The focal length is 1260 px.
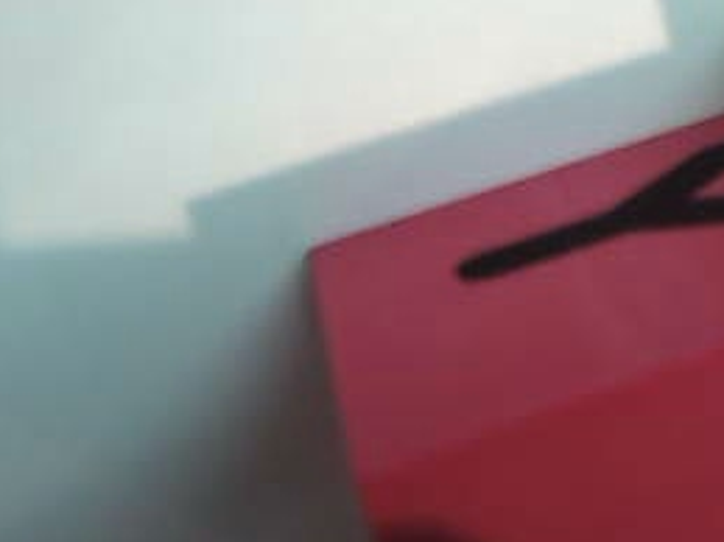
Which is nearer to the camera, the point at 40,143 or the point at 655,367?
the point at 655,367

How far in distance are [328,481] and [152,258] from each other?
0.101ft

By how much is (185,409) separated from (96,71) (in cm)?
3.6

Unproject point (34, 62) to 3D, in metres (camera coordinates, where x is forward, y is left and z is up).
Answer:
(0.121, 0.030, 0.020)

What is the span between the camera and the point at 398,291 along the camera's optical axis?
11.1 cm

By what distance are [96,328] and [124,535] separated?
0.022 m

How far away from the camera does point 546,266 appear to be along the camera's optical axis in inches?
4.14

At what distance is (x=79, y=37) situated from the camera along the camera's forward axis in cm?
12.1

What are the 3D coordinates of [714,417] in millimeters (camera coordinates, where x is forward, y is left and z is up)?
(84, -23, -10)

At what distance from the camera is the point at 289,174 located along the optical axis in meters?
0.128

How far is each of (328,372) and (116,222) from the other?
27 mm

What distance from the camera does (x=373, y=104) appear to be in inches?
4.98

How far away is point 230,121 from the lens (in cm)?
12.5

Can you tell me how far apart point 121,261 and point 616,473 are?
0.200 ft

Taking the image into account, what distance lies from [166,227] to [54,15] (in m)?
0.023

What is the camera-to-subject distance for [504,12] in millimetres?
125

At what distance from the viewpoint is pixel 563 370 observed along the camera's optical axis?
0.087 meters

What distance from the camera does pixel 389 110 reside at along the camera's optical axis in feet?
0.417

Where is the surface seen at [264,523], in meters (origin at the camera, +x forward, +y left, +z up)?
(0.139, 0.010, -0.026)
